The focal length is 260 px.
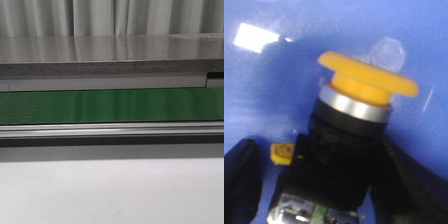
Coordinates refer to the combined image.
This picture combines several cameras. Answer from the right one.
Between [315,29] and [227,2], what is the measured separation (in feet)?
0.135

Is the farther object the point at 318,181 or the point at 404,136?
the point at 404,136

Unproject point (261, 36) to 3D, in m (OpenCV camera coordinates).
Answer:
(-0.034, -0.034, 0.116)

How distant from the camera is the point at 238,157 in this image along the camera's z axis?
10.1cm

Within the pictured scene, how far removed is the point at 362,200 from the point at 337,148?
25mm

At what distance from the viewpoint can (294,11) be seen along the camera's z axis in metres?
0.116

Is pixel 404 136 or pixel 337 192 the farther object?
pixel 404 136

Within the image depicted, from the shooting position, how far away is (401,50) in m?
0.123

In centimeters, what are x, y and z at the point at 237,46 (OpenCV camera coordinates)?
(-4.5, -3.0, 11.6)

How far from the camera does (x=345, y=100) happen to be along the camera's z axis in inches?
3.75

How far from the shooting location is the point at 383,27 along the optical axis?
0.396 ft

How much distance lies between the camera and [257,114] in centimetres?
12.2

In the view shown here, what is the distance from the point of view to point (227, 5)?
11.2 cm

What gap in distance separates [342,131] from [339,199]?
2.6cm

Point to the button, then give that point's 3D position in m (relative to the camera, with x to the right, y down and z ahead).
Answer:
(356, 94), at (0.007, -0.007, 0.097)

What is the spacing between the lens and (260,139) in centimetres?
12.5
